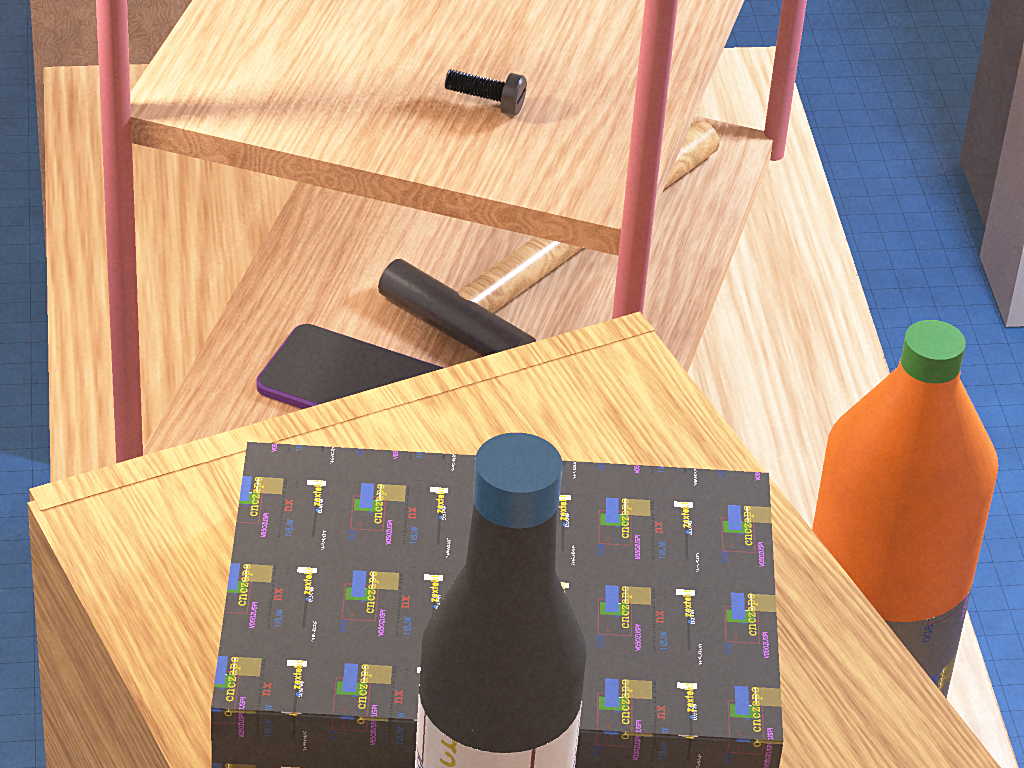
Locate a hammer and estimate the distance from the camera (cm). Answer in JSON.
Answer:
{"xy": [505, 276], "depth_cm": 192.3}

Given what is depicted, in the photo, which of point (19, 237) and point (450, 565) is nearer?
point (450, 565)

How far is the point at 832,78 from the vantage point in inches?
126.13

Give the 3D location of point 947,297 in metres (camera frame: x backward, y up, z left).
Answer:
(-2.942, 0.085, -0.427)

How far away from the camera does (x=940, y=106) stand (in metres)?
3.177

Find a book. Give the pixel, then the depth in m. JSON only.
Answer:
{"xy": [398, 546], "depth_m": 1.270}

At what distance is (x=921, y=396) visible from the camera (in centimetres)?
149.1

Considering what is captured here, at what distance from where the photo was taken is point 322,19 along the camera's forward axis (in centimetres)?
170.3

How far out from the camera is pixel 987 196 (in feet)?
9.874

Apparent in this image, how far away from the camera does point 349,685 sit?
1210 mm

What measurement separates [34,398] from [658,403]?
1452 mm

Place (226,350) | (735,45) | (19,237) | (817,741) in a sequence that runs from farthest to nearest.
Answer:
(735,45) > (19,237) > (226,350) > (817,741)

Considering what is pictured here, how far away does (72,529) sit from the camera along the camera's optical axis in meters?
1.316

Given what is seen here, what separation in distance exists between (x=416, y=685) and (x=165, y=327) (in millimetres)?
760

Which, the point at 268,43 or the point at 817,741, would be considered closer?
the point at 817,741

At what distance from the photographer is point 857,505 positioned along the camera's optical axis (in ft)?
4.979

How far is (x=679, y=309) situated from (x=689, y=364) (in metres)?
0.041

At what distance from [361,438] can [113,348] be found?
400 millimetres

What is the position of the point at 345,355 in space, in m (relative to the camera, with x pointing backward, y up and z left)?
(-1.882, 0.018, 0.104)
